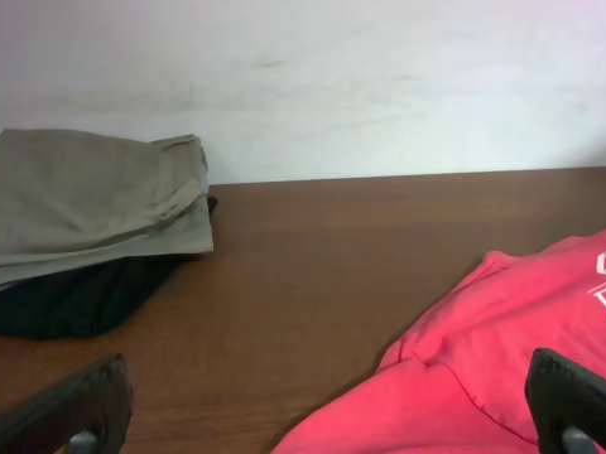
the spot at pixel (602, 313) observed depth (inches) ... 13
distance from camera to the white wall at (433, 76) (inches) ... 22
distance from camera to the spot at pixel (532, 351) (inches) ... 12
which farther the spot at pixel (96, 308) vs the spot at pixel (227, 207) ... spot at pixel (227, 207)
